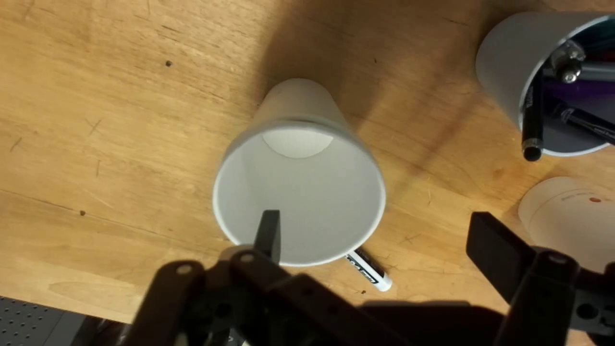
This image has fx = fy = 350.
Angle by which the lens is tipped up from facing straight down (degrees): 32
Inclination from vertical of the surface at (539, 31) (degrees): 9
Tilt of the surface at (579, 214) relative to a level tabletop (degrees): 84
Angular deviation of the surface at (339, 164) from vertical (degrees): 1
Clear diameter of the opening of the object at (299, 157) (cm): 8.2
